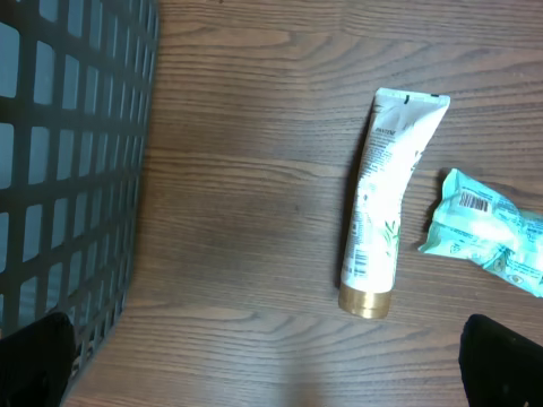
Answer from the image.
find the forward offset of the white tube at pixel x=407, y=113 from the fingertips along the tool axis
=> 9.5 inches
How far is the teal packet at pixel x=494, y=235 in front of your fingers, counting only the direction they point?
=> 8.1 inches
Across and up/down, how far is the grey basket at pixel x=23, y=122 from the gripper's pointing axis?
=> left by 3.8 inches / up by 1.4 inches
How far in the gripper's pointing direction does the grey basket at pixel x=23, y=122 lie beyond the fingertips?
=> 3.0 inches
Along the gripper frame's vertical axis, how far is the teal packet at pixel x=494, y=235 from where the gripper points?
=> down by 3.7 inches
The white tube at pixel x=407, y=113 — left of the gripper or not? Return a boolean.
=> false
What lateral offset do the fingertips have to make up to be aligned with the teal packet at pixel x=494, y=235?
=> right by 8.1 inches
